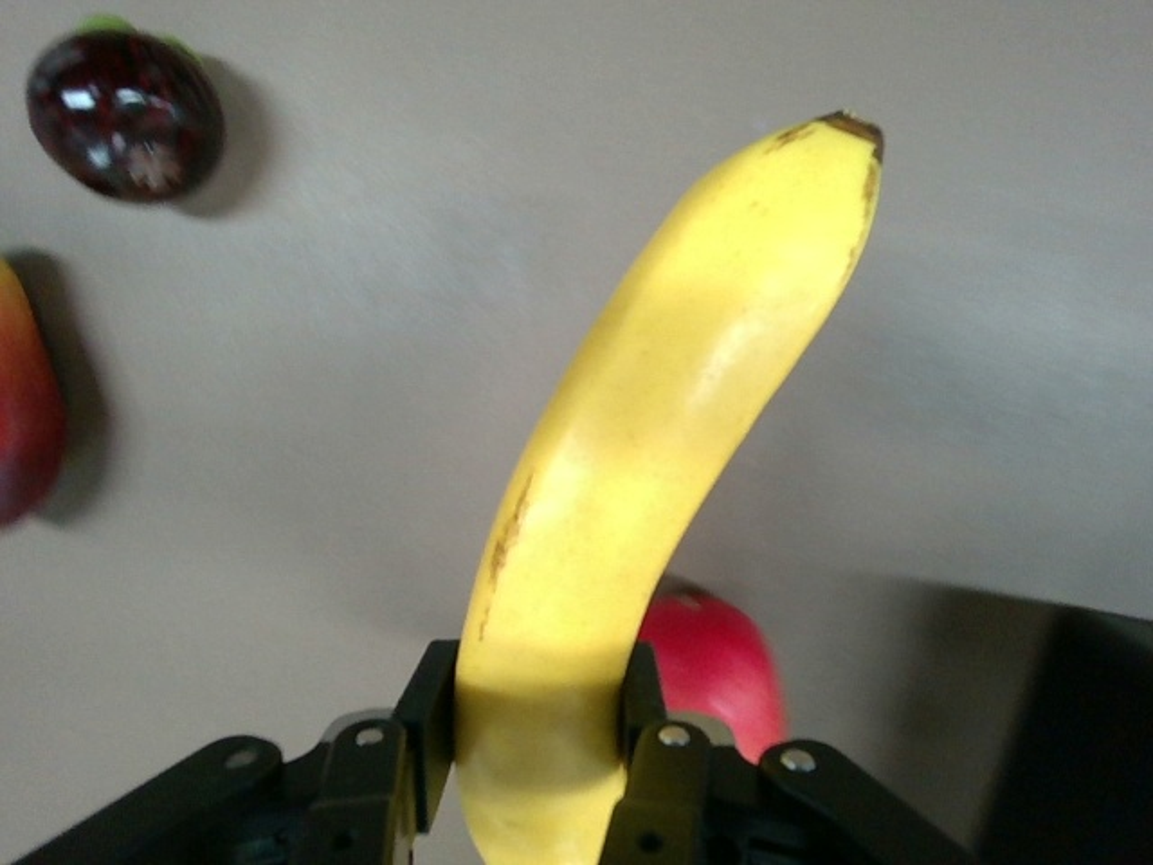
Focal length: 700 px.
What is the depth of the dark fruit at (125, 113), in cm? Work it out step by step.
True span ≈ 5.8 cm
Endpoints: (95, 190), (156, 38)
Span in pixels = √((156 − 95)² + (190 − 38)²) = 164 px
Distance = focal length × true span ÷ span in pixels = 700 × 5.8 ÷ 164 = 24.8 cm
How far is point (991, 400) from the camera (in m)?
0.280
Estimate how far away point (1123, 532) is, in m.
0.286
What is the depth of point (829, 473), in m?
0.291
